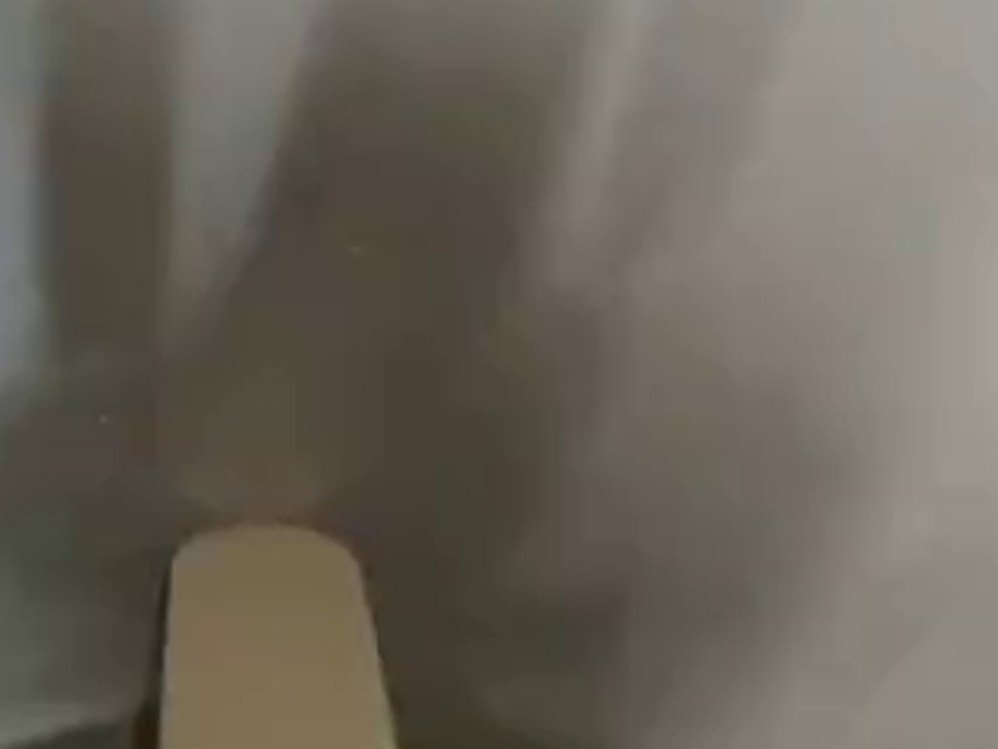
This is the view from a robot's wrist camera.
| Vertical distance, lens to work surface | 17cm |
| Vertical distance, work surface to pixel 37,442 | 0cm |
